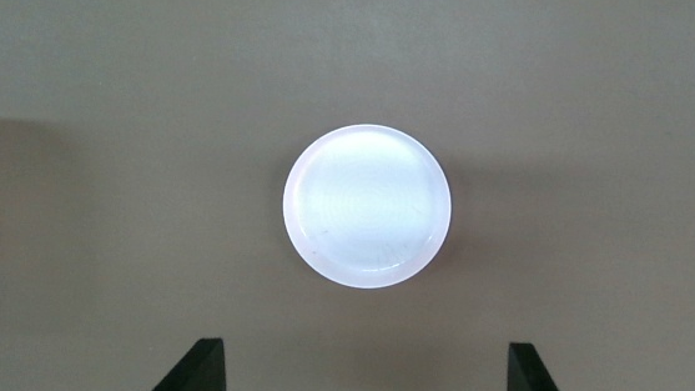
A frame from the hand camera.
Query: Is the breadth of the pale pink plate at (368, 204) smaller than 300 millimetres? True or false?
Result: true
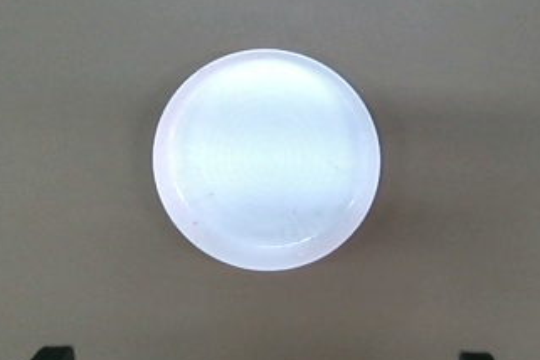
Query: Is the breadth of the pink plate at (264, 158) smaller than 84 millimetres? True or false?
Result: false
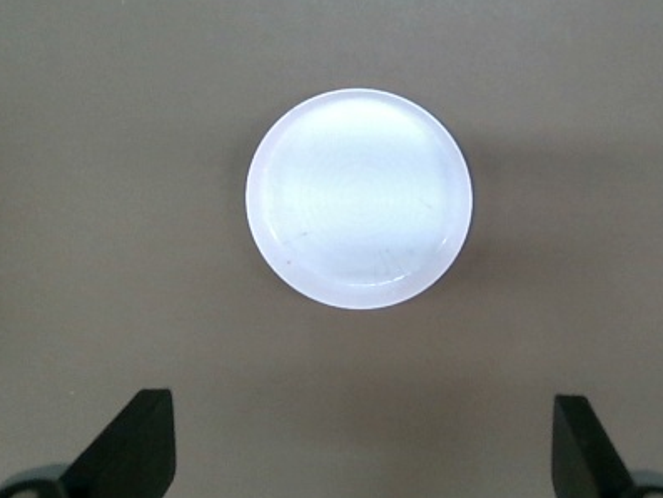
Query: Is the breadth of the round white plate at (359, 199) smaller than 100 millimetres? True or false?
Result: false
